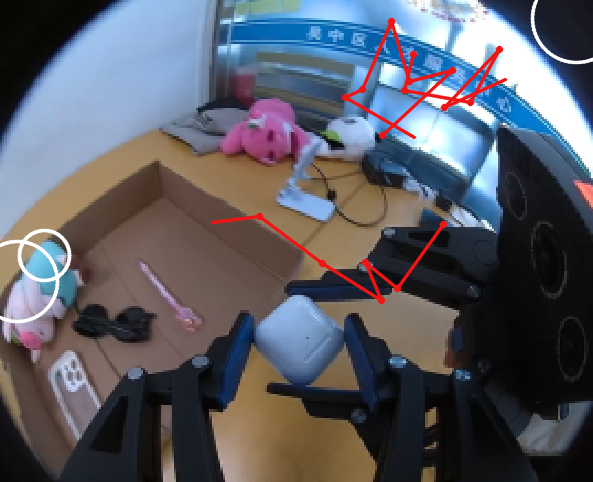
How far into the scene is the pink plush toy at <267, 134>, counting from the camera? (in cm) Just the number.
46.7

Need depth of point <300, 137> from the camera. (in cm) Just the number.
54.2

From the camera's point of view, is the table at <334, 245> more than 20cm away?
Yes

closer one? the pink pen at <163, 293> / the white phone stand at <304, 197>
pink pen

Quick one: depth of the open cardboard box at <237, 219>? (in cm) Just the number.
29.6

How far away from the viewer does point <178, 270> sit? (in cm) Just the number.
30.2

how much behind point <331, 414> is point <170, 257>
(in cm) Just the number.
22.0

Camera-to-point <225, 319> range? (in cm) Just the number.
27.0

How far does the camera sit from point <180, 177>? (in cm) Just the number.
32.0

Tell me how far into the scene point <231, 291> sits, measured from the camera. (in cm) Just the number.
29.6

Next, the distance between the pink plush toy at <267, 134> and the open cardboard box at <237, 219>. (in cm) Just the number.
28.8

